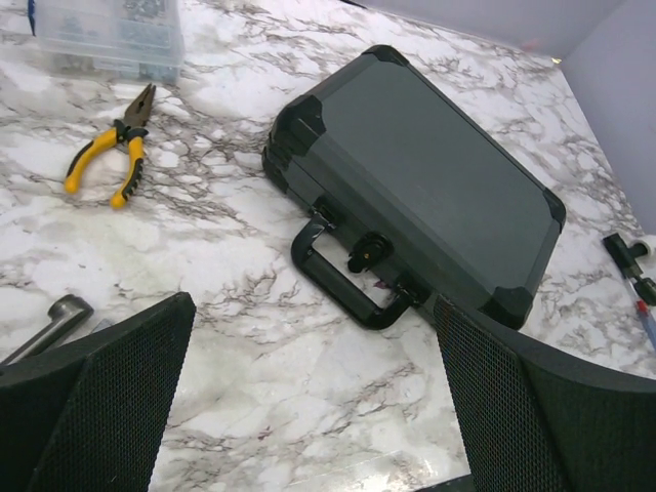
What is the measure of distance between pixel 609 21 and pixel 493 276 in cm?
77.9

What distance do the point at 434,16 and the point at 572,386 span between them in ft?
2.717

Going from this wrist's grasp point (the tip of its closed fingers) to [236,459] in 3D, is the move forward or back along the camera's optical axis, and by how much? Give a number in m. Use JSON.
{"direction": "forward", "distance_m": 0.186}

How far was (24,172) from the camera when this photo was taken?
363 mm

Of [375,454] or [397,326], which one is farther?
[397,326]

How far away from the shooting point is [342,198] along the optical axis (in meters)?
0.403

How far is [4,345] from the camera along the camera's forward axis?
12.06 inches

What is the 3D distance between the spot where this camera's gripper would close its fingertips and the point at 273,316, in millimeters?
259

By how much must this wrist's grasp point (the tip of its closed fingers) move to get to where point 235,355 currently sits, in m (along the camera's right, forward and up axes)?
(-0.082, 0.220, -0.077)

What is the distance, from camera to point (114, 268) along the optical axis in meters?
0.360

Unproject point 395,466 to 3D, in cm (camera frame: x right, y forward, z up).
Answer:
(6.1, 38.4, -20.8)

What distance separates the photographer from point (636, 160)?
2.534 ft

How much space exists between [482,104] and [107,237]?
62.5 centimetres

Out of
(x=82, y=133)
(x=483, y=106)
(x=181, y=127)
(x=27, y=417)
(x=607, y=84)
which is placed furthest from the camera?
(x=607, y=84)

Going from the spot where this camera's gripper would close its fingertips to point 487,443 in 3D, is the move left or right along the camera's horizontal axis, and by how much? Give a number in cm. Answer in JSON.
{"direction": "right", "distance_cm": 4.7}

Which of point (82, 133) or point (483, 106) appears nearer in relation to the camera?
point (82, 133)

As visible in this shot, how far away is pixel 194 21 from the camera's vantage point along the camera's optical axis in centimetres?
51.9

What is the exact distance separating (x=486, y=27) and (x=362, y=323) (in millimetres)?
692

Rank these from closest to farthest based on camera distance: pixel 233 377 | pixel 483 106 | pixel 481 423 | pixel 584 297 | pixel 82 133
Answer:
pixel 481 423
pixel 233 377
pixel 82 133
pixel 584 297
pixel 483 106

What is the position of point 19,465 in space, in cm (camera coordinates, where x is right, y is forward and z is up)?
(-5.3, 6.8, -3.7)

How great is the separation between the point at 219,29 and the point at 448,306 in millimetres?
539

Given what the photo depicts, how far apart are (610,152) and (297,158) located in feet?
2.428

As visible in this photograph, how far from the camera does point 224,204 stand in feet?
1.404

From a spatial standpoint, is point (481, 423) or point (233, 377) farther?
point (233, 377)

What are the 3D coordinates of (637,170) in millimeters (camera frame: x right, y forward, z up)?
(593, 770, 156)

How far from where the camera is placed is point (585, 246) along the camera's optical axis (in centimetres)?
64.6

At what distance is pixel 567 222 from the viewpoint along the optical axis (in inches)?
25.69
